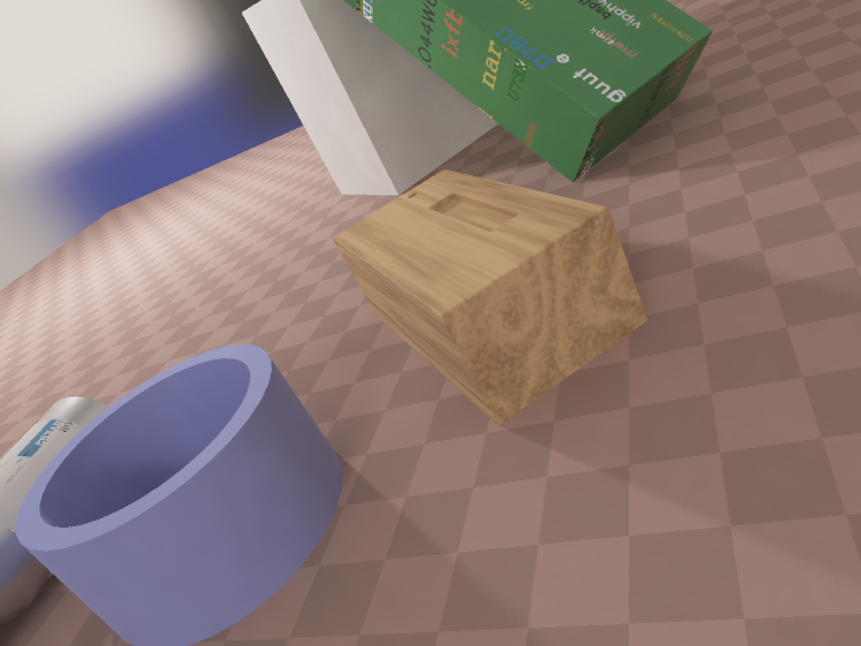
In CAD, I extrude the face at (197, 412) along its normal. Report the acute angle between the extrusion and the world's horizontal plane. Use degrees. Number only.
0
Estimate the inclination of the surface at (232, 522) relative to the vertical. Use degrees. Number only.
0
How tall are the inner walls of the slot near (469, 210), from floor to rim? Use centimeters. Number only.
0.3
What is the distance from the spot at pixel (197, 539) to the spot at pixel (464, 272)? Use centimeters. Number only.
11.3
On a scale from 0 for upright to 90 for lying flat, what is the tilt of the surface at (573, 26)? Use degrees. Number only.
46
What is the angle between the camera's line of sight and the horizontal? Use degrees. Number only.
27
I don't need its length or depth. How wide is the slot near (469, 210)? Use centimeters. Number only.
1.3
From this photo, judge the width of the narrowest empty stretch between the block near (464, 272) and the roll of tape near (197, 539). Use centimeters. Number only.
5.0
